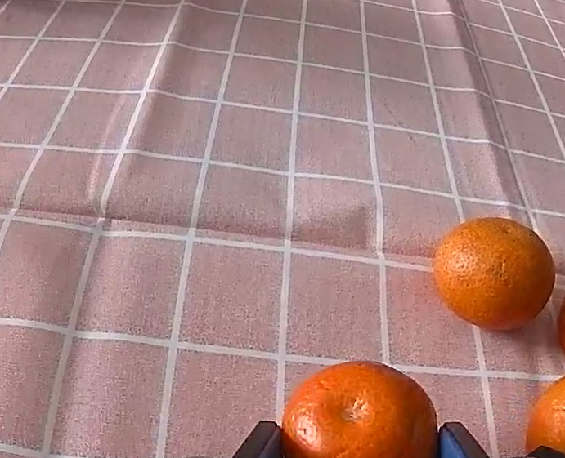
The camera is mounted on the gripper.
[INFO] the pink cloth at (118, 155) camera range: 27.0cm
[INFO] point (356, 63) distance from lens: 34.9cm
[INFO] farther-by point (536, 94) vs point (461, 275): 14.5cm
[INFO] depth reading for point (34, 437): 18.4cm
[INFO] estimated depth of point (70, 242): 23.8cm
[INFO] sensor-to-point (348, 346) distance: 22.3cm
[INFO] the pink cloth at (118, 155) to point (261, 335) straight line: 11.0cm
